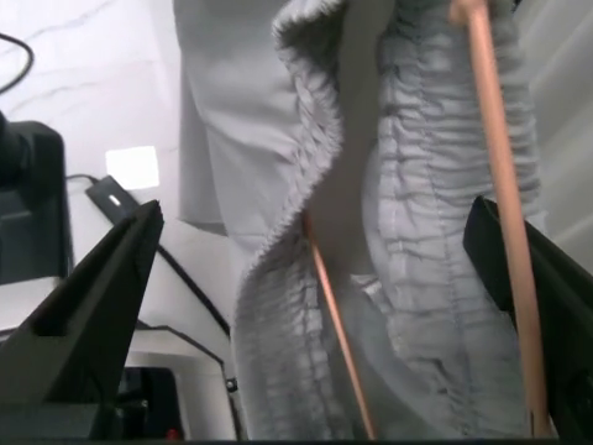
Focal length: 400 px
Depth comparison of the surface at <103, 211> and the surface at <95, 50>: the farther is the surface at <95, 50>.
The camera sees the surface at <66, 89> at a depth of 136 cm.
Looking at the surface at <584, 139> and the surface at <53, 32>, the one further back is the surface at <53, 32>.
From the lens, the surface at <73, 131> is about 129 cm away.
